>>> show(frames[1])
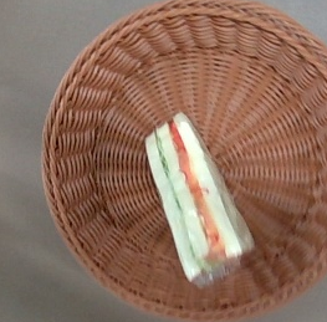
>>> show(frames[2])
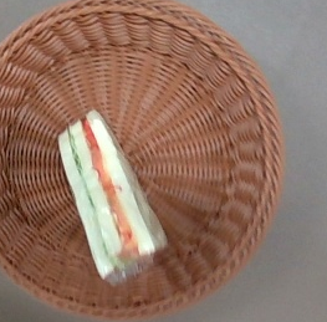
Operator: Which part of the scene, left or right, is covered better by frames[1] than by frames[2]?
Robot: Left
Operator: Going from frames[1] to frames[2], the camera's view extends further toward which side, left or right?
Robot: Right
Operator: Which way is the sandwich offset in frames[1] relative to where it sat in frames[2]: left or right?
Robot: Right
